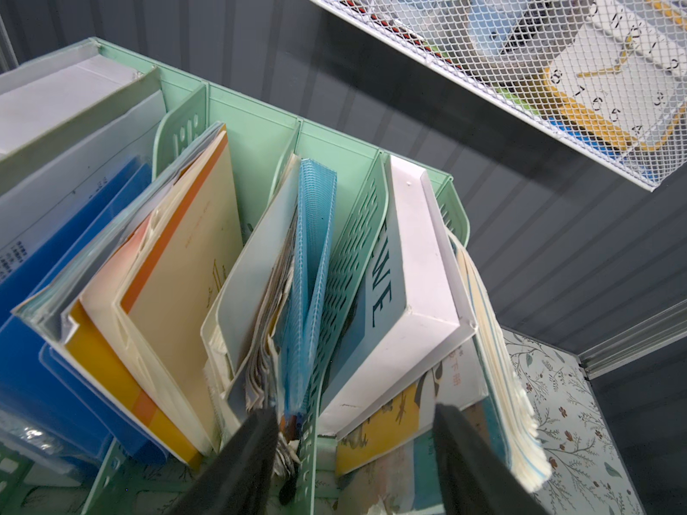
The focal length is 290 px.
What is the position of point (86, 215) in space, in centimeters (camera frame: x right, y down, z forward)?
(-16.2, -2.5, 18.6)

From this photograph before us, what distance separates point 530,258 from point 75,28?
2.532 feet

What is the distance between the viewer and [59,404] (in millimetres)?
163

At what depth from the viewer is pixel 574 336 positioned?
628 millimetres

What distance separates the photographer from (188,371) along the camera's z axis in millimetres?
197

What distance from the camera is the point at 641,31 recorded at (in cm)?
24.7

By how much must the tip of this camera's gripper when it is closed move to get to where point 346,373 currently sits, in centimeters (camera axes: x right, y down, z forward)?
(0.0, 4.0, 14.6)

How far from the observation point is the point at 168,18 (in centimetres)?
37.7

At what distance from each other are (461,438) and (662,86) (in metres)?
0.38

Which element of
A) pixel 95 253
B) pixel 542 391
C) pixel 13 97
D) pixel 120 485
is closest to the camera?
pixel 95 253

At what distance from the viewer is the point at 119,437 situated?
227mm

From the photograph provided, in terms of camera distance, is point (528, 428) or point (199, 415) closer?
point (528, 428)

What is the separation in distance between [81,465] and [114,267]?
0.644 ft

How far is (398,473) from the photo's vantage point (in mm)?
224

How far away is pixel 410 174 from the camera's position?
27.8cm

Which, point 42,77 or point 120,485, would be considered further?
point 120,485

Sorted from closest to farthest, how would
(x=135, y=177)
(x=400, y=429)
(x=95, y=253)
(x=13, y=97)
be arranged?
(x=95, y=253) < (x=13, y=97) < (x=135, y=177) < (x=400, y=429)

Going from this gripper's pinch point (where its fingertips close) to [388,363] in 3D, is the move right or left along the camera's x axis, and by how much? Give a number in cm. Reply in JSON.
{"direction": "right", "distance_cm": 3.1}

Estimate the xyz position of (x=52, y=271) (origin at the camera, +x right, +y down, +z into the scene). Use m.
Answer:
(-0.152, 0.007, 0.155)

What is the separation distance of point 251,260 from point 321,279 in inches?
1.68

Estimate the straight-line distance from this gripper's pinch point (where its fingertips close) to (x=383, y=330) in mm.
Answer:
95

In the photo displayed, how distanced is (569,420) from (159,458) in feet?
2.11

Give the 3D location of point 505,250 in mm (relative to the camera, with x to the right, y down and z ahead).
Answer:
(294, -11, 514)

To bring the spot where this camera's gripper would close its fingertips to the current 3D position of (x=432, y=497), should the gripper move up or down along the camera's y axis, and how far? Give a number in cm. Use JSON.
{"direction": "down", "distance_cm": 9.3}

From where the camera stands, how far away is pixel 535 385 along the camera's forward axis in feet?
1.77

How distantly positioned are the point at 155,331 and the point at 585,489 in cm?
63.7

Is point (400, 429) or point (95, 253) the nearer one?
point (95, 253)
